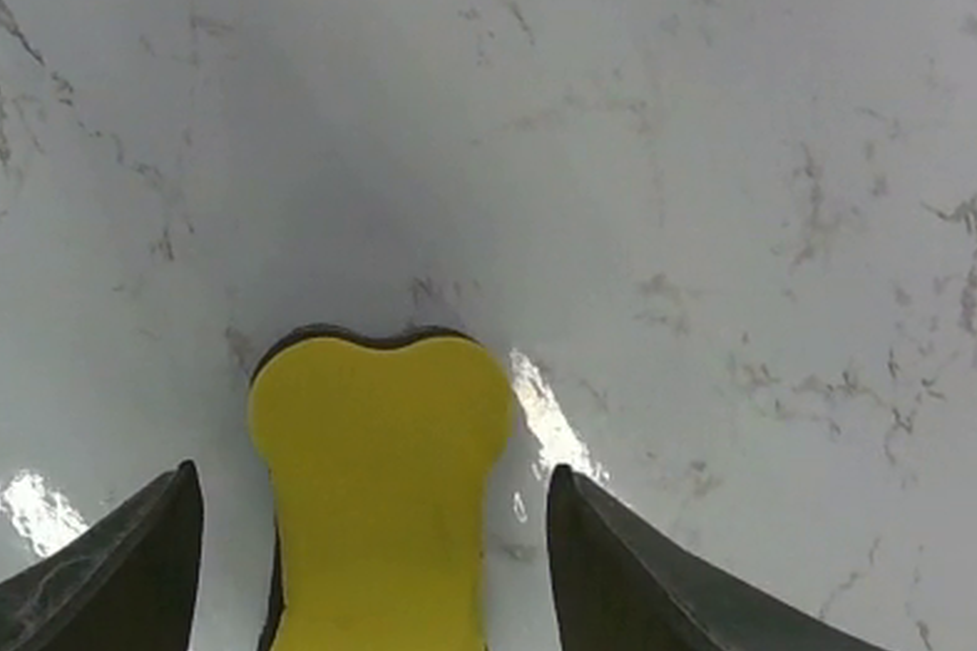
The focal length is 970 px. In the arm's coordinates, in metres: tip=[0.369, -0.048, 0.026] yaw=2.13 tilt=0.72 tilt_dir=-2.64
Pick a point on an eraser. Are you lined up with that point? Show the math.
Eraser: at (374, 607)
Going straight down, the gripper lands at: (370, 495)
Error right in the image: about 0.001 m
Error up in the image: about -0.018 m
Image right, in the arm's axes = (cos(yaw), sin(yaw)) = (cos(2.13), sin(2.13)) = (-0.531, 0.848)
Image up, in the arm's axes = (-sin(yaw), cos(yaw)) = (-0.848, -0.531)
Move = error right * image right + error up * image up = 0.001 * (-0.531, 0.848) + (-0.018) * (-0.848, -0.531) = (0.015, 0.010) m
Target = tip + move = (0.369, -0.048) + (0.015, 0.010) = (0.384, -0.038) m
Distance to move = sqrt(0.015^2 + 0.010^2) = 0.018 m
Lined up (within 0.02 m)? 0.018 < 0.02, so yes
